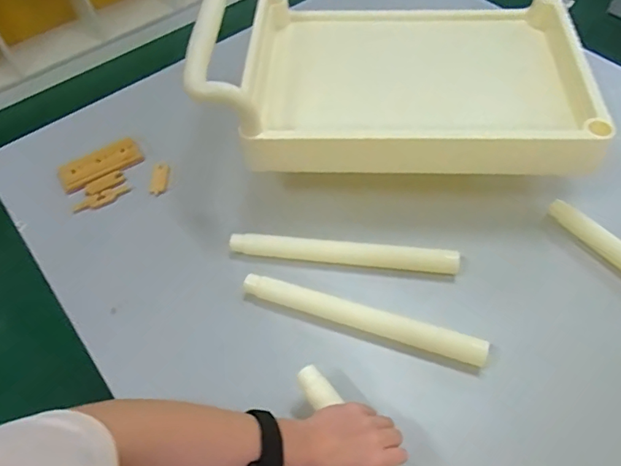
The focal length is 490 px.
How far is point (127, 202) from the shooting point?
0.769 m

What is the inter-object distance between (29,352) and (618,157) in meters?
0.914

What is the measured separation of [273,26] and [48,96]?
2002 millimetres

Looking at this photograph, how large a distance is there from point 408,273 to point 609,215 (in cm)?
36.3

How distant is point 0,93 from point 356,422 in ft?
7.904

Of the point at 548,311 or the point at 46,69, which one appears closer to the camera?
the point at 548,311

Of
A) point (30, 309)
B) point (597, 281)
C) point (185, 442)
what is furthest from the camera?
point (30, 309)

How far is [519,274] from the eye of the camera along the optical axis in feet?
2.099

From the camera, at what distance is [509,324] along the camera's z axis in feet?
2.074

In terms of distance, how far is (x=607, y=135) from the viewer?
0.602 metres

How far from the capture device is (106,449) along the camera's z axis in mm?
306

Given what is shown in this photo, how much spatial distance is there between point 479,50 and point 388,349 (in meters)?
0.531

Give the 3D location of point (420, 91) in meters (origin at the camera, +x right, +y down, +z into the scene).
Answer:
(0.182, -0.236, 0.813)

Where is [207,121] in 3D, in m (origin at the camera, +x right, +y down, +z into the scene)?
(-0.162, -0.175, 0.765)

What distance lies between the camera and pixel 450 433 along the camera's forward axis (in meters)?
0.566

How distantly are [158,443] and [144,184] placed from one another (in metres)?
0.519

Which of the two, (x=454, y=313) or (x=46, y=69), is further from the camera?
(x=46, y=69)

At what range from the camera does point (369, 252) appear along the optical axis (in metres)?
0.668

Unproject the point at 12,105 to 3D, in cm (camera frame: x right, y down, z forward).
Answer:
(-138.5, -59.2, 227.2)

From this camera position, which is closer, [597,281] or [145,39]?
[597,281]

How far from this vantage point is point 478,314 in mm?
646

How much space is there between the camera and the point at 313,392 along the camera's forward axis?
0.518 meters

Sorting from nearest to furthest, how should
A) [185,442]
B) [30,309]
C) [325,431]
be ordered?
[185,442] < [325,431] < [30,309]
